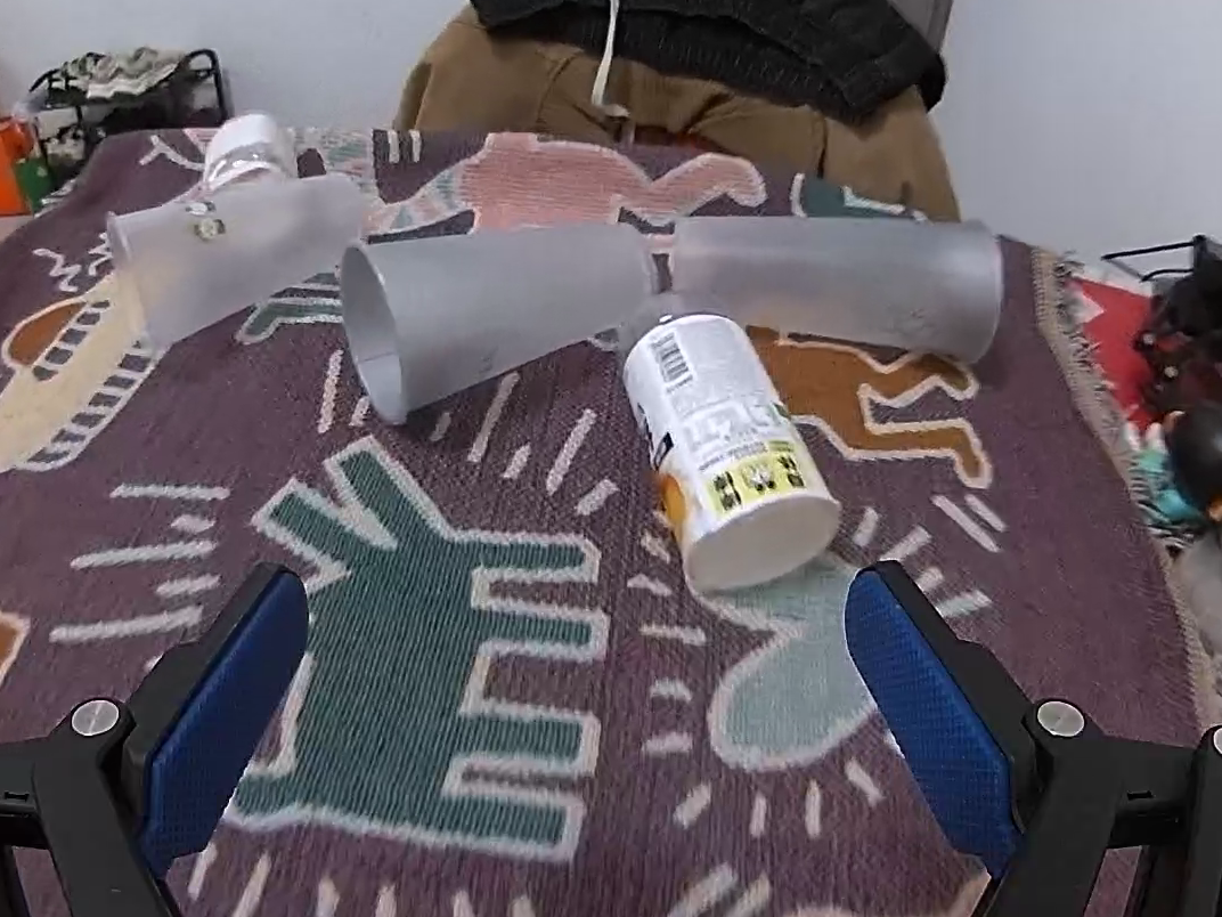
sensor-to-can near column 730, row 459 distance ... 9.7 inches
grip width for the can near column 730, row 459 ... 2.2 inches
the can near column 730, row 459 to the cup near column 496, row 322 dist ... 4.8 inches
